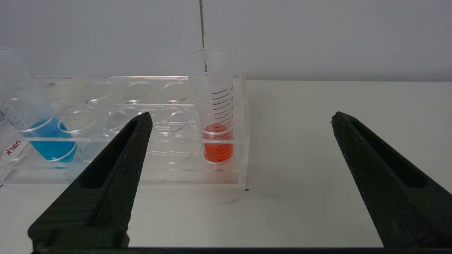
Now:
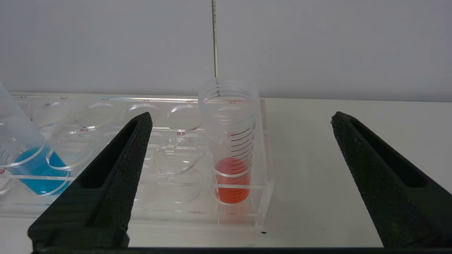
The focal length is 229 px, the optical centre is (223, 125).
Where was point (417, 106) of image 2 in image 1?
[387, 85]
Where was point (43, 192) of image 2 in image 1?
[53, 158]
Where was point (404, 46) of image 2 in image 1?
[372, 30]
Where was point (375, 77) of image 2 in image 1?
[349, 59]
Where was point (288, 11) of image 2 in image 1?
out of view
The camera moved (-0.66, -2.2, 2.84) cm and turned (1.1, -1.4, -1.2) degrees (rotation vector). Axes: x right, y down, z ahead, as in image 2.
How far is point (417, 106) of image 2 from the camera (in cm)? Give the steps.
Match in image 1: (387, 85)
Lens distortion: small
Without the rotation = (387, 85) rotated by (-1.1, 1.4, 1.2) degrees = (396, 92)
Parallax in x = 396 - 417 = -21 px
Pixels from centre = 396 - 223 = 173 px
Depth = (focal length * move right - pixels from centre * move ahead) / parallax = (229 * (-0.66) - 173 * 2.84) / (-21) = (-151.14 - 491.32) / (-21) = -642.46 / (-21) = 30.6 cm
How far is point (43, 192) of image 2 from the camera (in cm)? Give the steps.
Match in image 1: (53, 158)
Lens distortion: small
Without the rotation = (53, 158) rotated by (-1.1, 1.4, 1.2) degrees = (60, 158)
Parallax in y = 158 - 192 = -34 px
Pixels from centre = 158 - 125 = 33 px
Depth = (focal length * move down - pixels from centre * move ahead) / parallax = (229 * (-2.2) - 33 * 2.84) / (-34) = (-503.8 - 93.72) / (-34) = -597.52 / (-34) = 17.6 cm
